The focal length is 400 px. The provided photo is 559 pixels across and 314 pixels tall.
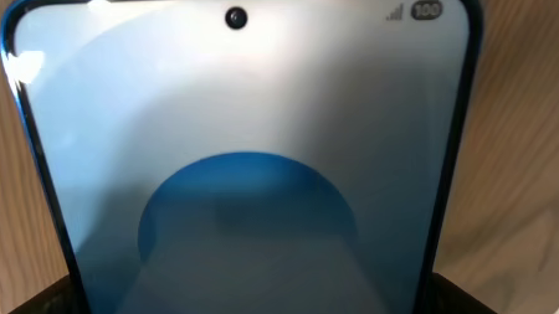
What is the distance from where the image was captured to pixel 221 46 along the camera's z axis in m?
0.07

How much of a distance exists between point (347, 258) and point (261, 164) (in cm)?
2.7

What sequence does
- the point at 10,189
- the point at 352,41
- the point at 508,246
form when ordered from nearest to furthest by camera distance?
the point at 352,41
the point at 10,189
the point at 508,246

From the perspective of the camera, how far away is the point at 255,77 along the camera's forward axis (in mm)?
71

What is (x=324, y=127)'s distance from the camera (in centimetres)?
7.5

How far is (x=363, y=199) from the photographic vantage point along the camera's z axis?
3.16 inches

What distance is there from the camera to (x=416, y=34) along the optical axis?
0.07 m

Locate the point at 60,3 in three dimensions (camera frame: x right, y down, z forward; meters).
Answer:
(-0.037, -0.026, 0.065)

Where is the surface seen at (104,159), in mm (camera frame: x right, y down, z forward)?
(-33, 0, 75)

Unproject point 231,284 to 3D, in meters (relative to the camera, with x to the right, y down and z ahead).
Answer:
(-0.010, 0.027, 0.086)

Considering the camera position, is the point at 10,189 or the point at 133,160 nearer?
the point at 133,160

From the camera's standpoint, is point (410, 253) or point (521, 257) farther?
point (521, 257)

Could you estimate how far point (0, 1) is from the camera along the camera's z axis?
0.16 m

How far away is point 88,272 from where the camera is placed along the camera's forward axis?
83 mm

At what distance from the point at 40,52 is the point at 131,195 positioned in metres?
0.03

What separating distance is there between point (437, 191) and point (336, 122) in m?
0.03

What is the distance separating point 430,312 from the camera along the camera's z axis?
0.08 meters

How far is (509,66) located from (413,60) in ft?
0.66

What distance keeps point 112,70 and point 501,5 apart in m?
0.21

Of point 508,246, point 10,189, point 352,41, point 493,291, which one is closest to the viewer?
point 352,41

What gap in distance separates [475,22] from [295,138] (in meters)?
0.04

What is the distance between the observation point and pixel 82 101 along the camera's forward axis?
7.0 cm

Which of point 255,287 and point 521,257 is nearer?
point 255,287
